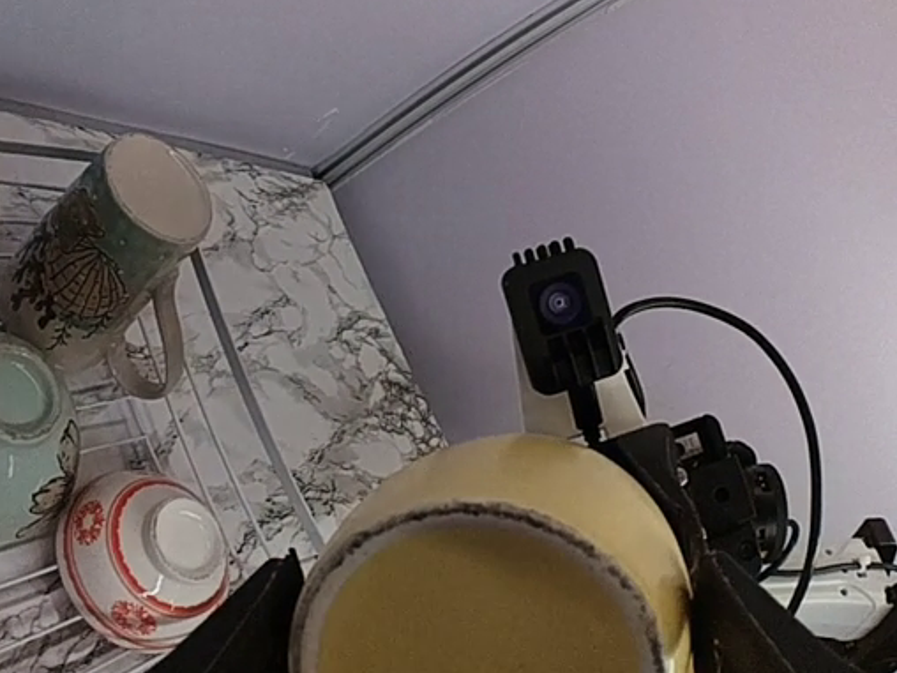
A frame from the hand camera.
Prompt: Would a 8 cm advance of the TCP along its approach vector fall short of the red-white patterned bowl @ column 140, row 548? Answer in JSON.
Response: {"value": true}

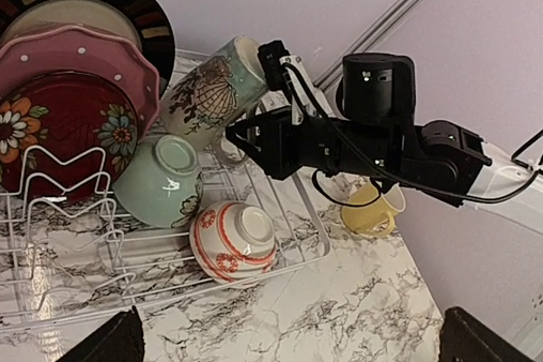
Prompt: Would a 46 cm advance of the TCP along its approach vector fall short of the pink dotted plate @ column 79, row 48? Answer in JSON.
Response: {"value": false}

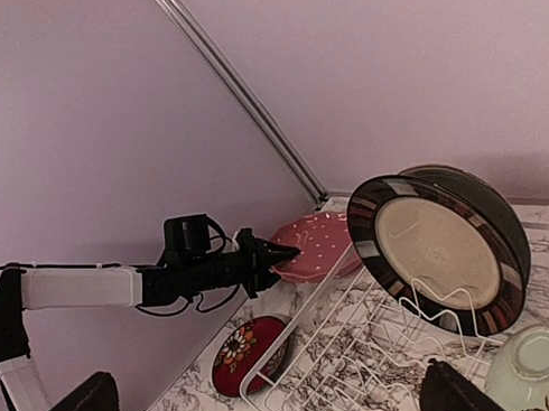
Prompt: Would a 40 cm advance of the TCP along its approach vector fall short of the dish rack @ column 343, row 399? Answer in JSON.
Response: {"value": false}

